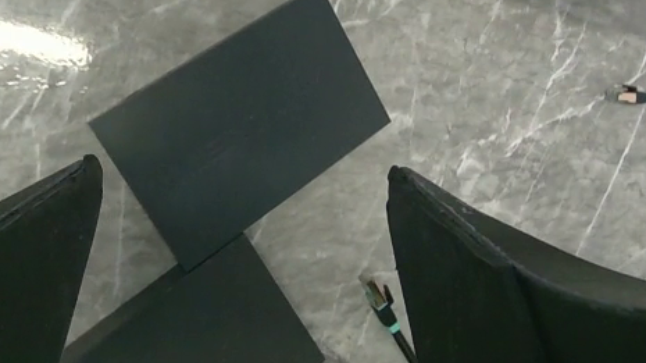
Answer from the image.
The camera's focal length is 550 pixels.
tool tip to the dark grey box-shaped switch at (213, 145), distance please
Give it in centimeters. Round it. 16 centimeters.
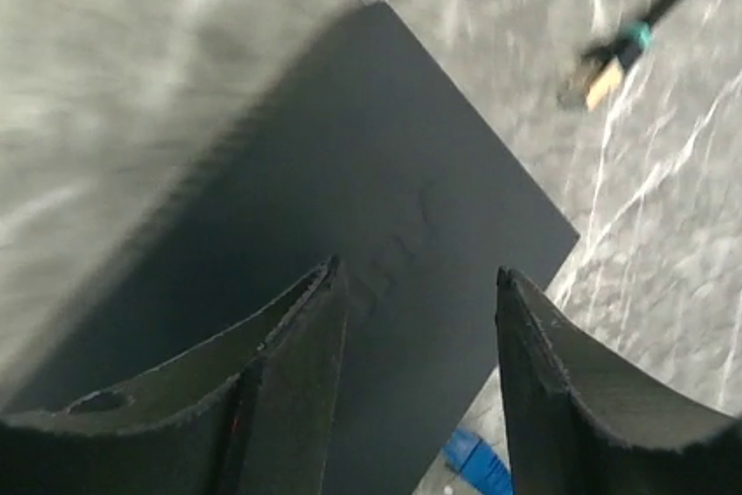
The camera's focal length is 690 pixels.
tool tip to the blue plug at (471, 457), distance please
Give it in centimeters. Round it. 9 centimeters.
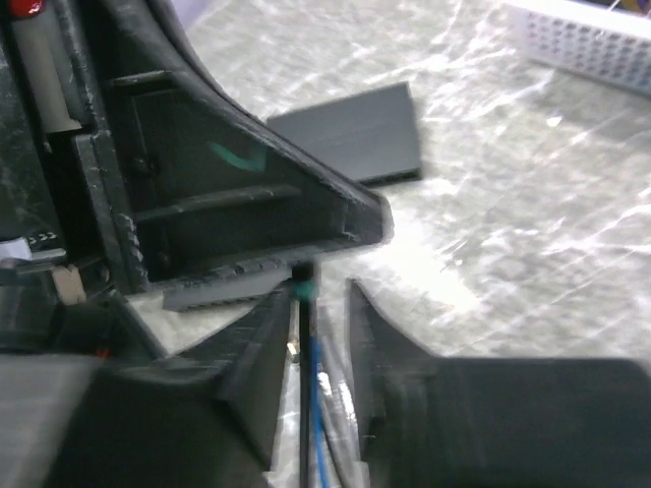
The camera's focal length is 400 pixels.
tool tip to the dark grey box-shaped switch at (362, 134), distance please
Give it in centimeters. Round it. 28 centimeters.
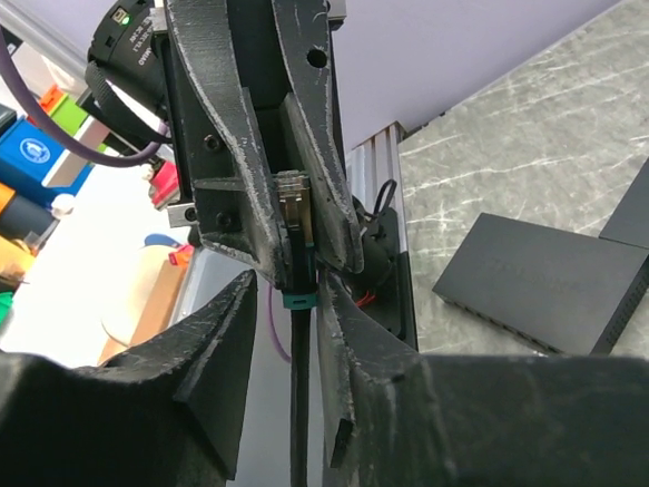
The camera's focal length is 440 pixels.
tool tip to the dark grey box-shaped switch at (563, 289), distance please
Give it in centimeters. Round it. 30 centimeters.
